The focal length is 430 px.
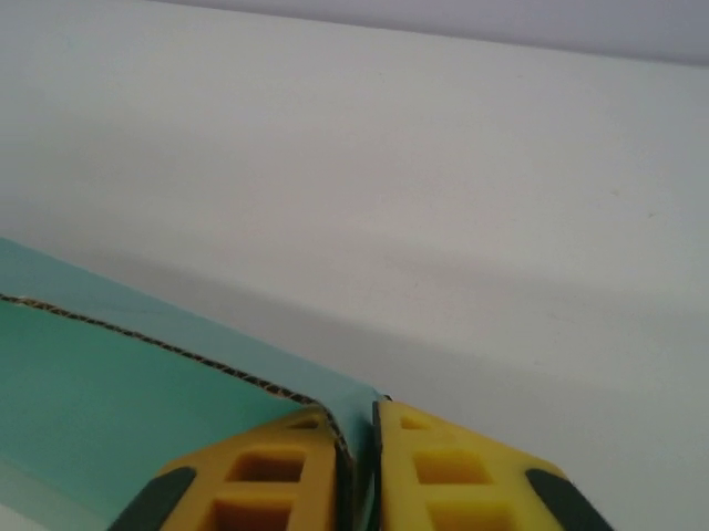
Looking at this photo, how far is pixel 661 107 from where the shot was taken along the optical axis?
15.42 inches

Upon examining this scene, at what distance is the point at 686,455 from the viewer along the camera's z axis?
0.196m

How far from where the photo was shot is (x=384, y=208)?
30.1 cm

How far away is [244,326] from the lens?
0.780 ft

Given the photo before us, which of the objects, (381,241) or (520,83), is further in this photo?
(520,83)

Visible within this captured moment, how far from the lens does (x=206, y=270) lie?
0.865 feet

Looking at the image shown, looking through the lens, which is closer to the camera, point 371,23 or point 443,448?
point 443,448

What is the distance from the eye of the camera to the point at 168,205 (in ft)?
0.989

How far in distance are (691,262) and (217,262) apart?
0.298 metres

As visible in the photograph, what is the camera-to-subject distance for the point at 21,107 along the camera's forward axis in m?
0.383

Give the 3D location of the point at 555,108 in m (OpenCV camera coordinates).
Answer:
(0.180, -0.141, 0.389)

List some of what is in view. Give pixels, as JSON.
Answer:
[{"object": "box", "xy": [122, 398]}]

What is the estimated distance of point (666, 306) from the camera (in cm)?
24.9

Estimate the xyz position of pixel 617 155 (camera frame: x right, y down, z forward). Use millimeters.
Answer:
(209, -88, 345)

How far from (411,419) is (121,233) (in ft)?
0.869

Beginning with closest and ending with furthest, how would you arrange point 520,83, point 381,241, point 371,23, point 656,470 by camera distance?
point 656,470 → point 381,241 → point 520,83 → point 371,23

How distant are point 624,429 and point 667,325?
0.075 m

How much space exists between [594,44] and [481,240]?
34.2cm
